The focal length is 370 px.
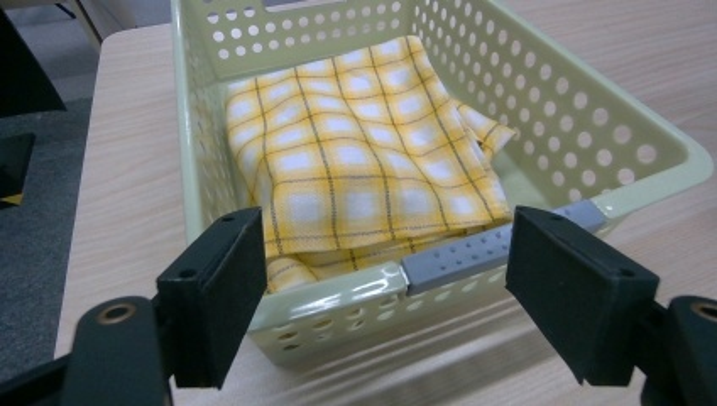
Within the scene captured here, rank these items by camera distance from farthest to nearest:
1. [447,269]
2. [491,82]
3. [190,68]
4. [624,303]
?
[491,82], [190,68], [447,269], [624,303]

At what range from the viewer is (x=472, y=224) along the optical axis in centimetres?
19.5

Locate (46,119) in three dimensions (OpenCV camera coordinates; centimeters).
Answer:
(-115.2, -31.1, 134.4)

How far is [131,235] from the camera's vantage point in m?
0.23

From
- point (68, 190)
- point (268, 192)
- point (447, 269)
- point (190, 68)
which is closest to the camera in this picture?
point (447, 269)

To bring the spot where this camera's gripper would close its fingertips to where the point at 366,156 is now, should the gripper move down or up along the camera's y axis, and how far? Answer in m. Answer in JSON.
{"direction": "up", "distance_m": 0.033}

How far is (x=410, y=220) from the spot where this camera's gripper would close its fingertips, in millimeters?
78

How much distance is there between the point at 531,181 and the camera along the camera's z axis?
0.25 meters

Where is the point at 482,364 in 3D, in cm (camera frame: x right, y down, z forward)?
(6.1, 7.9, 18.0)

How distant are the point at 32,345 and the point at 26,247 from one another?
312mm

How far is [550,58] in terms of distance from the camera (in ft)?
0.70

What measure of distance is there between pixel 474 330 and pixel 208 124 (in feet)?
0.62

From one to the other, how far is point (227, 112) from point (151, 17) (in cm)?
214.0

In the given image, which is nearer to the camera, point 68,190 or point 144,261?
point 144,261

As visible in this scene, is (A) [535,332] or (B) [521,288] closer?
(B) [521,288]

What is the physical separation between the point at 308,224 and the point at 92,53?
2024 millimetres

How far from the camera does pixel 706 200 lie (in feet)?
0.80

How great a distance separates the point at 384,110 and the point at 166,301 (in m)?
0.21

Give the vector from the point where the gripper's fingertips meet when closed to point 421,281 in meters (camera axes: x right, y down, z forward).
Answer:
(0.011, 0.018, 0.004)

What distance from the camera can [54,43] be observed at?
1721 millimetres

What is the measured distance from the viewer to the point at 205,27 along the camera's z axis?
0.30 metres

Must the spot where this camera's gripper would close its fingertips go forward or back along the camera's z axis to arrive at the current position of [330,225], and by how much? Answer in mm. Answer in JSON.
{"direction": "forward", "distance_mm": 65}

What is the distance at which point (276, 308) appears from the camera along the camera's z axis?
0.11 m

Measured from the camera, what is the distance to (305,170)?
7.22 inches

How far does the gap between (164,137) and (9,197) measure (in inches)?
47.63

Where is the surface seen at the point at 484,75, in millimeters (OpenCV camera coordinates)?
(93, -95, 270)

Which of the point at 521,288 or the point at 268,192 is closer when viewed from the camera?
the point at 521,288
